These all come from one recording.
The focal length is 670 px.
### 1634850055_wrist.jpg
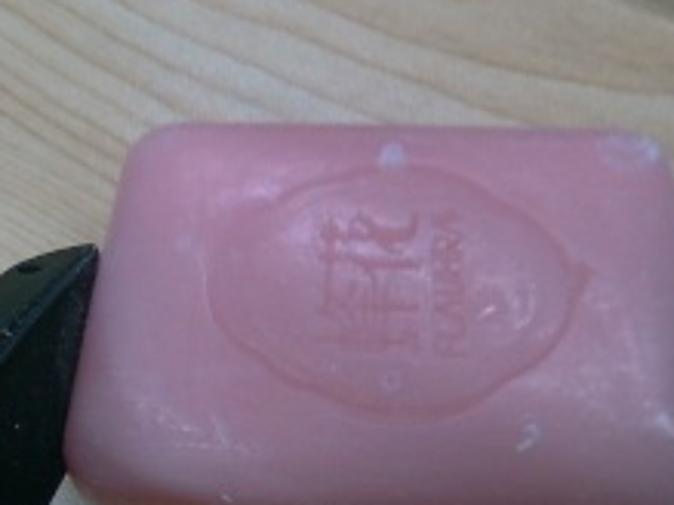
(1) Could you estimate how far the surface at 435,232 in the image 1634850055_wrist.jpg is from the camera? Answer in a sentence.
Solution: The z-distance from the camera to the surface at 435,232 in the image 1634850055_wrist.jpg is 7.7 cm.
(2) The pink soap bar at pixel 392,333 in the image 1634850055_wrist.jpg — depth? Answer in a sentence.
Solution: The depth of the pink soap bar at pixel 392,333 in the image 1634850055_wrist.jpg is 7.3 cm.
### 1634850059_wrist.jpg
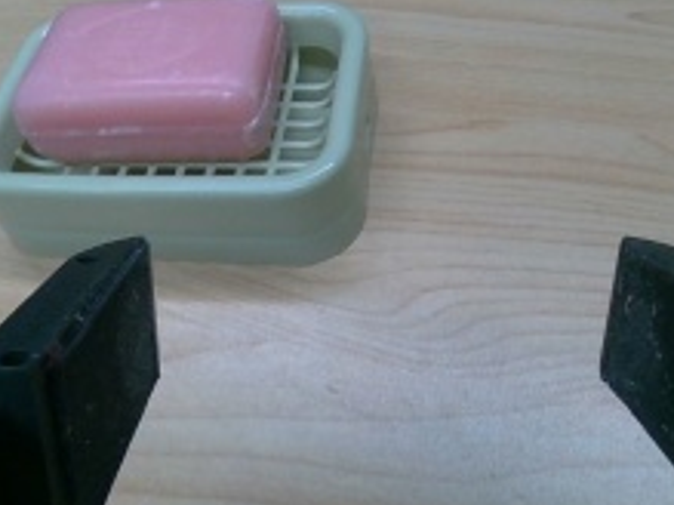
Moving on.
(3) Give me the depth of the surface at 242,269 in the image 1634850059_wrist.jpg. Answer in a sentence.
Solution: The surface at 242,269 in the image 1634850059_wrist.jpg has a depth from the camera of 20.6 cm.
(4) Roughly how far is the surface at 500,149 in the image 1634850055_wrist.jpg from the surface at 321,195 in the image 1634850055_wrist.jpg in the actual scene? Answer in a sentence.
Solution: The segment joining the surface at 500,149 in the image 1634850055_wrist.jpg and the surface at 321,195 in the image 1634850055_wrist.jpg has a length of 2.3 cm.
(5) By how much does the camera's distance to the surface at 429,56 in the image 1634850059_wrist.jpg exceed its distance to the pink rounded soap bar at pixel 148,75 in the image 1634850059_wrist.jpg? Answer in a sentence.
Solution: The additional distance from the camera to the surface at 429,56 in the image 1634850059_wrist.jpg, beyond the pink rounded soap bar at pixel 148,75 in the image 1634850059_wrist.jpg, is 5.7 cm.
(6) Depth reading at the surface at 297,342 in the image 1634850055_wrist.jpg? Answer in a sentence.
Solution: Measured from the camera, the surface at 297,342 in the image 1634850055_wrist.jpg is 7.3 cm away.
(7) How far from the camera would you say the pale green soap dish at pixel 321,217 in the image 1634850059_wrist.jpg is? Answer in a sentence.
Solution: Looking through the camera, the pale green soap dish at pixel 321,217 in the image 1634850059_wrist.jpg is about 19.0 cm away.
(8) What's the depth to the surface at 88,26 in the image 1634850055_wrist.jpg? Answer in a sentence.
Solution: In camera coordinates, the surface at 88,26 in the image 1634850055_wrist.jpg has a depth of 13.7 cm.
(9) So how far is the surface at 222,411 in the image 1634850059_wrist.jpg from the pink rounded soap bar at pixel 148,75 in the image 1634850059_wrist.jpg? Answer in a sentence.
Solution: The actual distance between the surface at 222,411 in the image 1634850059_wrist.jpg and the pink rounded soap bar at pixel 148,75 in the image 1634850059_wrist.jpg is close to 9.8 cm.
